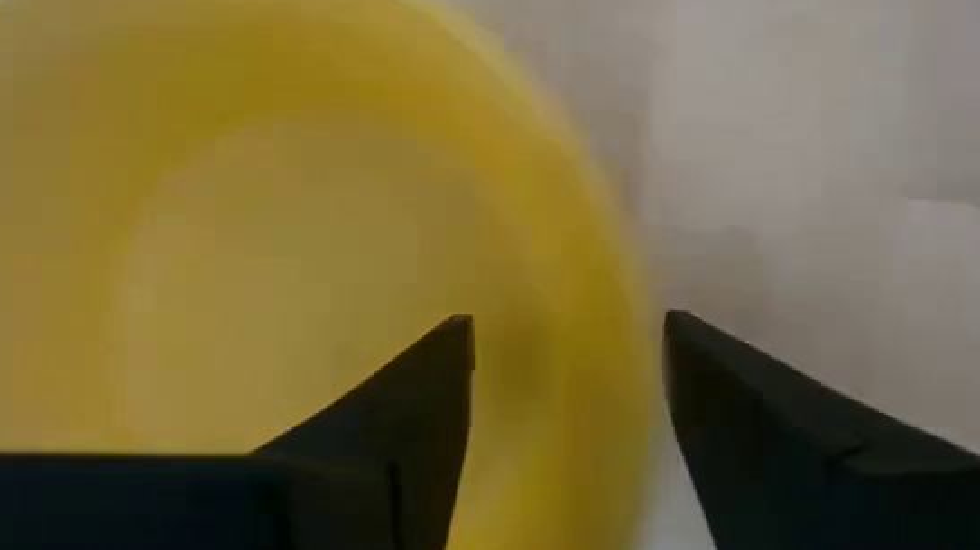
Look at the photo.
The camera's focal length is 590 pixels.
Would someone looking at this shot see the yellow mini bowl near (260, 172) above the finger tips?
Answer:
yes
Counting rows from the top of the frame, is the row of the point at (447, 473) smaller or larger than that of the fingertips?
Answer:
larger
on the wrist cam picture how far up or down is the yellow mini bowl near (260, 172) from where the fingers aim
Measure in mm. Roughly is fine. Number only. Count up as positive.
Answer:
27
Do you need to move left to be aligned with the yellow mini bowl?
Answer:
yes
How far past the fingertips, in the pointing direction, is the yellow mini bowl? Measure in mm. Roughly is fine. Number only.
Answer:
19
